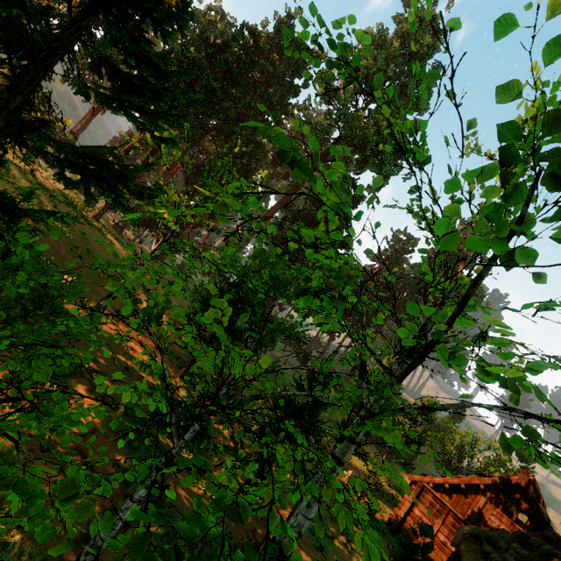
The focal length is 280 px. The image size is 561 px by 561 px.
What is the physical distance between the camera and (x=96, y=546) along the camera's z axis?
4547mm

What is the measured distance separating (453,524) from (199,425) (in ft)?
66.9

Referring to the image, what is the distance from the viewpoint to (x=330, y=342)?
56000mm

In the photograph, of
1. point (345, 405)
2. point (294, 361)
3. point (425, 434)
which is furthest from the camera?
point (294, 361)

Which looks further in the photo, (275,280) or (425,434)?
(425,434)

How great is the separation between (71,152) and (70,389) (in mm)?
6554

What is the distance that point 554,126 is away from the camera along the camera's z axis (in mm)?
2957

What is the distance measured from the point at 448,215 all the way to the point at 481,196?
481 mm

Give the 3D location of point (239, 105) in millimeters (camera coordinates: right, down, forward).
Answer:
(-5227, -22424, 35969)

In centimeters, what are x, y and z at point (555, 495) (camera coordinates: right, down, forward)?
(7813, 6118, 7975)

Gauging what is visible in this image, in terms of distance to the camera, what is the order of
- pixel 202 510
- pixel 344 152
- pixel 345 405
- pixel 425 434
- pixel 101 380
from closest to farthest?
pixel 202 510 < pixel 101 380 < pixel 344 152 < pixel 345 405 < pixel 425 434

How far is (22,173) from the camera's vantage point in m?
18.1

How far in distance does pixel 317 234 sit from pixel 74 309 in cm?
358

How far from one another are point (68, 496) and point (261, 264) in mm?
3993

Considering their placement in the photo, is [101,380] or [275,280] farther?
[275,280]

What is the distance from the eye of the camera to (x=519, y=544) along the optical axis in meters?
11.7

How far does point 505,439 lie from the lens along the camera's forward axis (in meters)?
5.25

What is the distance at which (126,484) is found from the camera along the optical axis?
7.90 meters

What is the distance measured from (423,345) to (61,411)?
22.2 feet

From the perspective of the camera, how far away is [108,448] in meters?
8.40

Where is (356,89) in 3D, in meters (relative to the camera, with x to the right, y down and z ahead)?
(9.97, -25.06, 36.88)

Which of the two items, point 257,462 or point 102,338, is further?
point 102,338

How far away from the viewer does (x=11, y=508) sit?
314 cm
